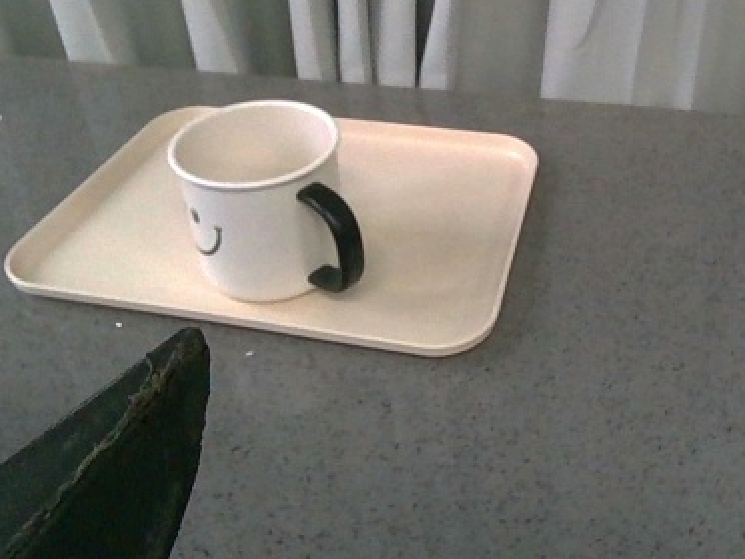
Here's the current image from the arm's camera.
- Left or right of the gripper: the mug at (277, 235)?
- left
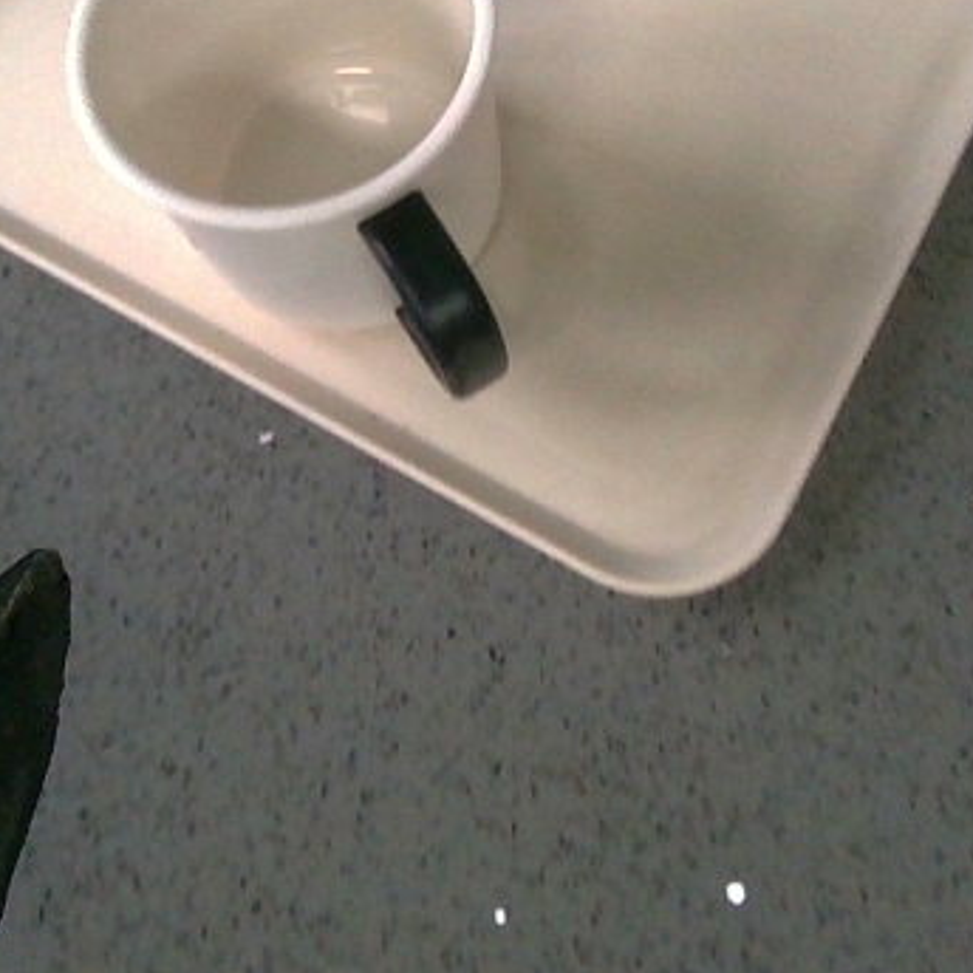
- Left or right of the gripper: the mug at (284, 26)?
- left
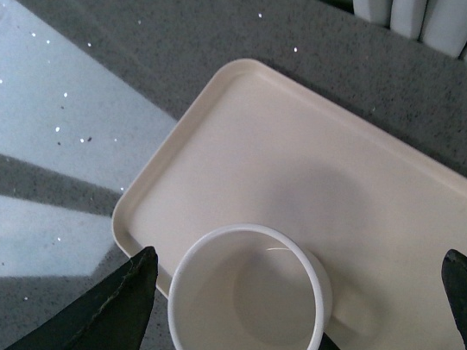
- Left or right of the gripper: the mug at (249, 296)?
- left
